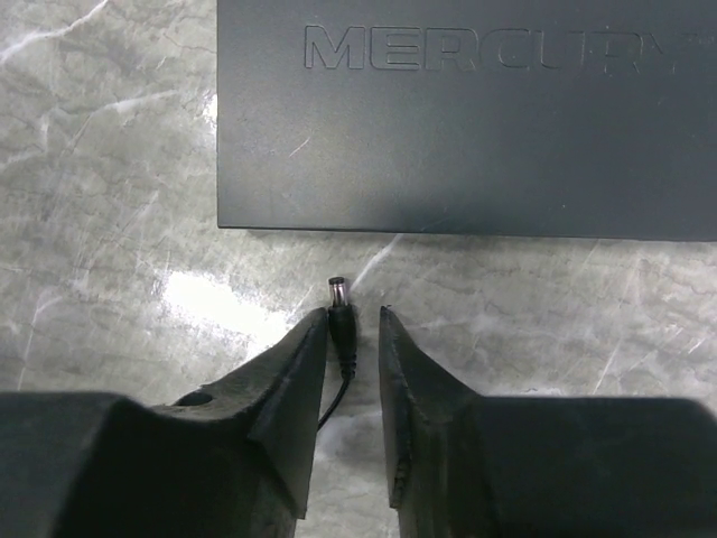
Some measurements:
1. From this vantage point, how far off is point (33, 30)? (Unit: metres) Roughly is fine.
Around 0.14 metres.
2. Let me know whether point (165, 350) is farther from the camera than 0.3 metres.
No.
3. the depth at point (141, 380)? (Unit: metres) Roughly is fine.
Maybe 0.16 metres.
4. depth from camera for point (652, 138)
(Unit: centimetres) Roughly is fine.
Close to 12 centimetres.
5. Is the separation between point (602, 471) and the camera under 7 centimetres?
Yes.
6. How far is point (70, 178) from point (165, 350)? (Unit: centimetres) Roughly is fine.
I get 7 centimetres.
